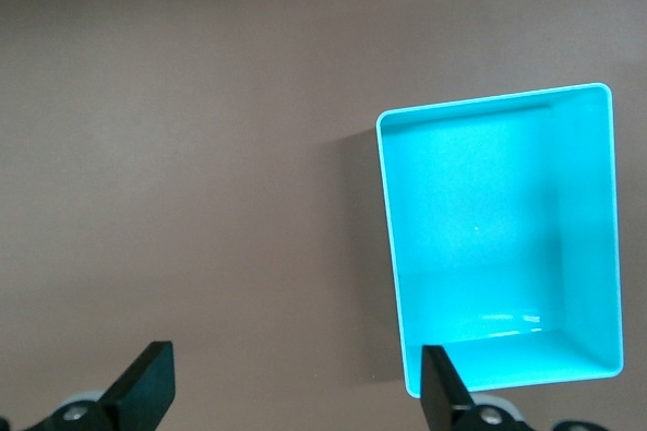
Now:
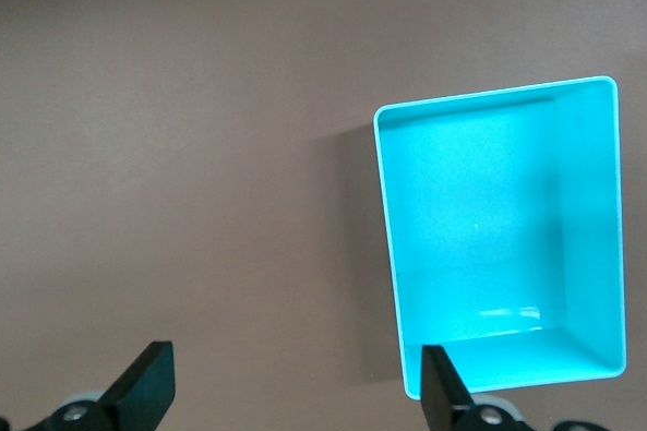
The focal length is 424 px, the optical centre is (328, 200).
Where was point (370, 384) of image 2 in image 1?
[372, 385]
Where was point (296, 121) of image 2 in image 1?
[301, 126]
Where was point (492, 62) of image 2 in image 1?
[492, 70]
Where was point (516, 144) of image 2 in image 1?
[515, 149]
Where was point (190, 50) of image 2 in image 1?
[199, 57]
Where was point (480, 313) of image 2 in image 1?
[480, 315]
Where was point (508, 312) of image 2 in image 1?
[509, 314]
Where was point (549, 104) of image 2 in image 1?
[547, 110]
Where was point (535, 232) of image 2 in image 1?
[534, 236]
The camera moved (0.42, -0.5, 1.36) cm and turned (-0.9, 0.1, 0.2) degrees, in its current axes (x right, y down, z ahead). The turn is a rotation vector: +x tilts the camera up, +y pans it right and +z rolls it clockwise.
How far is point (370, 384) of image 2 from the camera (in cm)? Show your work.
In image 1: (372, 385)
Lens distortion: small
Corrected for the turn = (372, 385) rotated by (0.9, -0.1, -0.2) degrees = (372, 377)
Disparity in y = 377 − 384 = -7 px, too small to triangulate
Estimated depth ≈ 57.4 cm
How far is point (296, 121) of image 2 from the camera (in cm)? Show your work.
In image 1: (301, 126)
Lens distortion: small
Corrected for the turn = (301, 126) rotated by (0.9, -0.1, -0.2) degrees = (300, 119)
Disparity in x = 300 − 296 = 4 px, too small to triangulate
Estimated depth ≈ 52.7 cm
